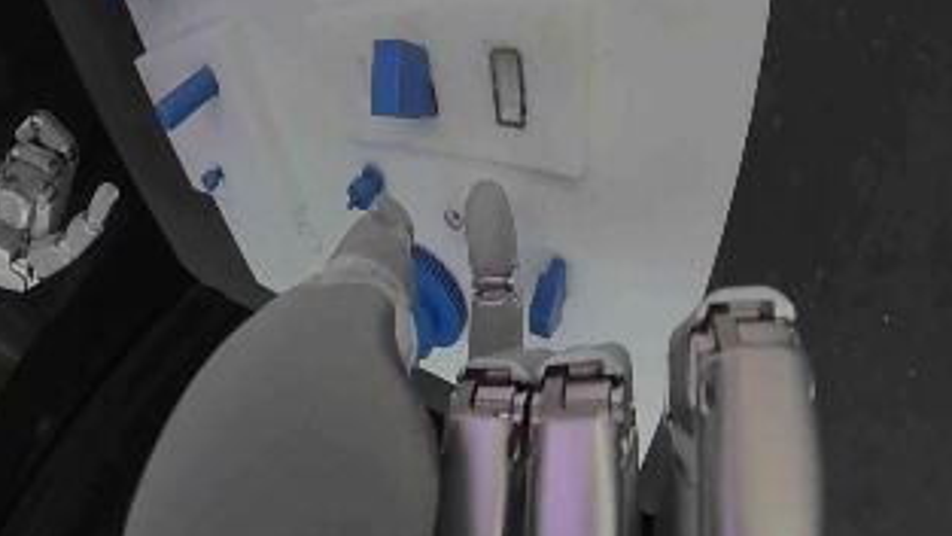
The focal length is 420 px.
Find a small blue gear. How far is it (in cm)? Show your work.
Location: (442, 315)
Opposite edges: (441, 260), (441, 345)
Apparent size = 345 - 260 = 85 px
Real size: about 4.6 cm
Depth = focal length * real size / apparent size = 420 * 4.6 / 85 = 22.7 cm
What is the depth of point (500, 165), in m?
0.160
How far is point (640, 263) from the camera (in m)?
0.147
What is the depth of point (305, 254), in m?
0.308
